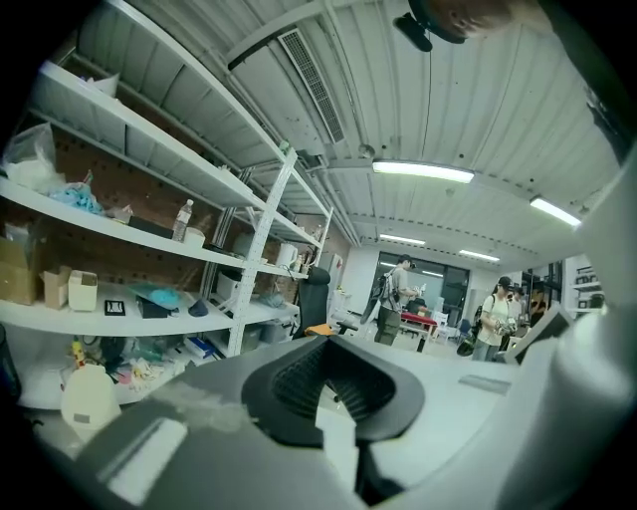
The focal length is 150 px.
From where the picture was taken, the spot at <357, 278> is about 475 cm away.
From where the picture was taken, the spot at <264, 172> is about 128 cm away.
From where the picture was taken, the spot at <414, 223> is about 310 cm away.
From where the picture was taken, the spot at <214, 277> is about 127 cm away.
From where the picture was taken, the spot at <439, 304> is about 363 cm away.
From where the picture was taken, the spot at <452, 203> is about 203 cm away.
